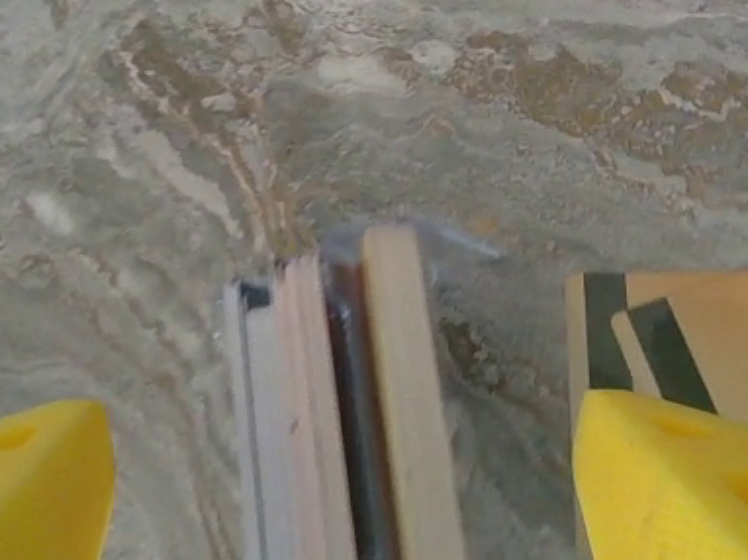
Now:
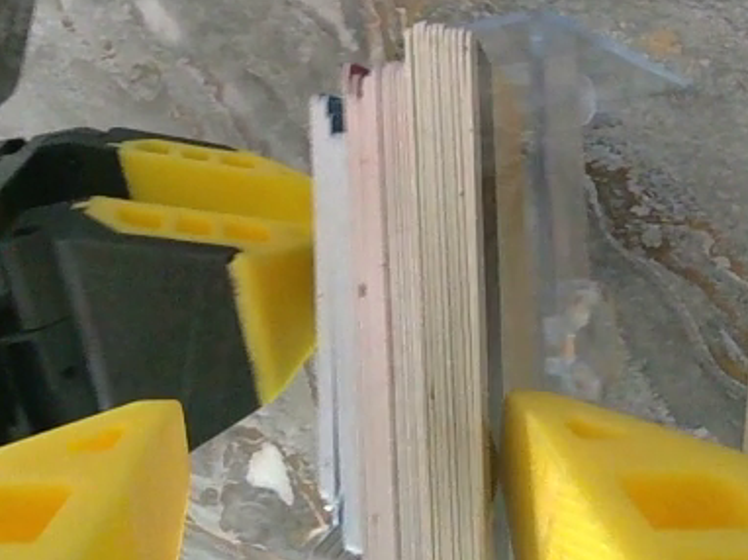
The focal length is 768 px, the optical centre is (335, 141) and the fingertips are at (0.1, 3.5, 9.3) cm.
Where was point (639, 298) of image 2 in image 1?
[487, 427]
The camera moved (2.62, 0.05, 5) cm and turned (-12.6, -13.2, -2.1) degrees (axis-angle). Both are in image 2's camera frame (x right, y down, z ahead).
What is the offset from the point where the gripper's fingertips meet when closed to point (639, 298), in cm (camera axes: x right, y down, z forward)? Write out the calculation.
In image 1: (487, 427)
Lens distortion: small
Without the rotation = (487, 427) rotated by (12.6, 13.2, 2.1) degrees = (661, 268)
Disparity in y = 268 - 298 = -30 px
Pixels from centre = 268 - 141 = 127 px
Depth = (focal length * move down - pixels from centre * move ahead) / disparity = (768 * 0.05 - 127 * 5) / (-30) = (38.4 - 635) / (-30) = -596.6 / (-30) = 19.9 cm
Right of the camera = (x - centre x) * depth / focal length = (639 - 335) * 19.9 / 768 = 7.9 cm
Down from the camera = (y - centre y) * depth / focal length = (298 - 141) * 19.9 / 768 = 4.1 cm
From the fingertips = (right, down, depth) - fingertips = (7.9, 4.1, 19.9) - (0.1, 3.5, 9.3) = (7.8, 0.6, 10.6) cm
Between the fingers? no
